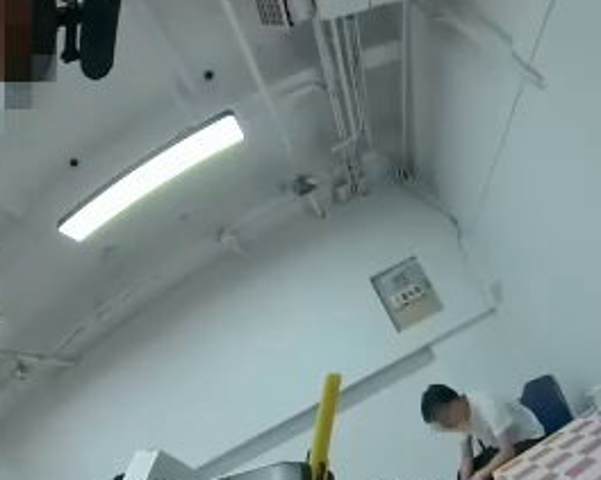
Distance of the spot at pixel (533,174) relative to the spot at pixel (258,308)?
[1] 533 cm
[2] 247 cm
[2] 247 cm

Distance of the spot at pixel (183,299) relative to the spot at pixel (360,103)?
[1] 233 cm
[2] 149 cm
[1] 233 cm

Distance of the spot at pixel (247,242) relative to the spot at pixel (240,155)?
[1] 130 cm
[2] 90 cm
[2] 90 cm

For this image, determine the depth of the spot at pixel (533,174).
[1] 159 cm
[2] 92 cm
[1] 159 cm

